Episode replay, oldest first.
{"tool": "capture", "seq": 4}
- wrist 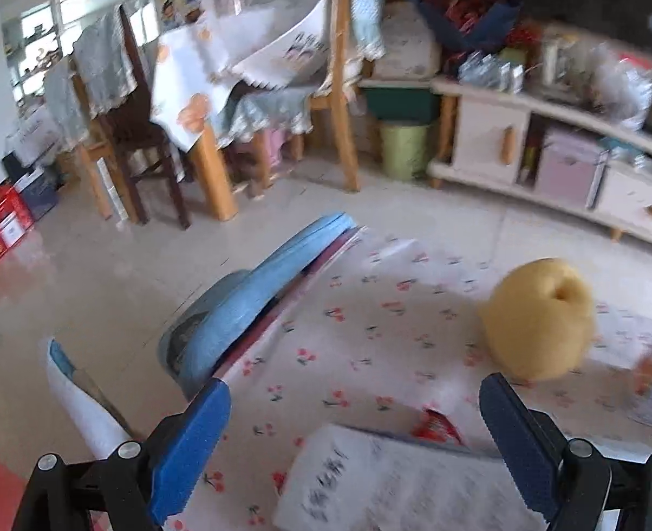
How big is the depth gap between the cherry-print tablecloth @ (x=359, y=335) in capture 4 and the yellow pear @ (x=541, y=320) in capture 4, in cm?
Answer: 8.1 cm
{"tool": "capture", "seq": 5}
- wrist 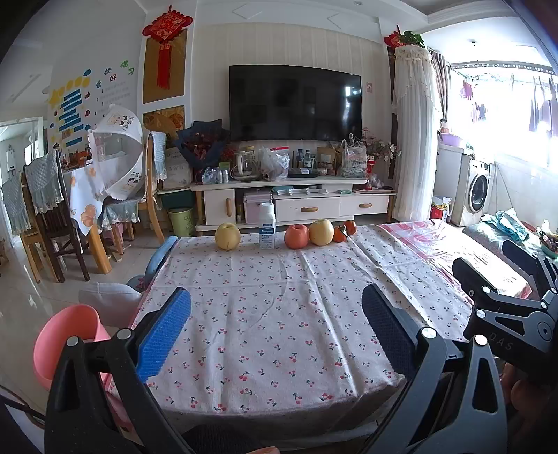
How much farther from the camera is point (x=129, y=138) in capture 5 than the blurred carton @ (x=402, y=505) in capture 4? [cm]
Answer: 98.2 cm
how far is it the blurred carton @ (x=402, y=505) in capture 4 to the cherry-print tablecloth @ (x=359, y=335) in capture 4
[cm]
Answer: 15.3 cm
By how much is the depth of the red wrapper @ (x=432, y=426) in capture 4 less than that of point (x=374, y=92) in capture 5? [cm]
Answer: 149.7 cm
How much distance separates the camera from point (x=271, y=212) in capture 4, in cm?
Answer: 128.9 cm
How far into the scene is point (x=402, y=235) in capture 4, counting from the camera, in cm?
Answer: 106.6 cm
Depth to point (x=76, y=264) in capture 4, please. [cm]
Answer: 131.8 cm
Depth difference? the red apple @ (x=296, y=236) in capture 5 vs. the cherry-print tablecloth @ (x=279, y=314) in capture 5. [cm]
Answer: 22.2 cm
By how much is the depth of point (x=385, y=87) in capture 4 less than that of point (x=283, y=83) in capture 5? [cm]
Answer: 38.0 cm
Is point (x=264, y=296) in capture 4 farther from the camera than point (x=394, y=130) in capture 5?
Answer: No
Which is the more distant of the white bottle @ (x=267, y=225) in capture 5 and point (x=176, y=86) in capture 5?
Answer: Point (x=176, y=86) in capture 5
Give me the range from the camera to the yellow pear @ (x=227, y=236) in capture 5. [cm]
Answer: 62.0 cm
